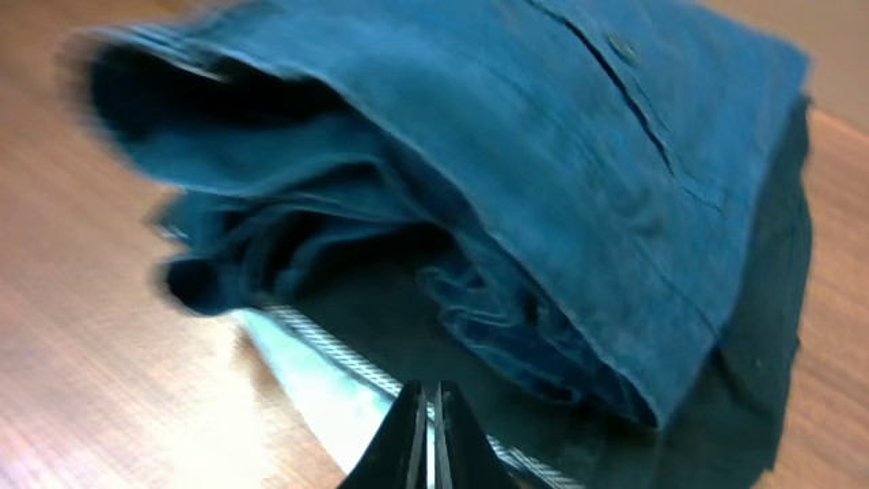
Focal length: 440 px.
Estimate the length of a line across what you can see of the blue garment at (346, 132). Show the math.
Real size ≈ 21.4 cm
Edges: (90, 68), (748, 234)
Apparent size = √((748 − 90)² + (234 − 68)²) = 679 px
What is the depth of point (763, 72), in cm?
22.3
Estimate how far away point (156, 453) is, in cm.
18.8
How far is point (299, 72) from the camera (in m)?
0.090
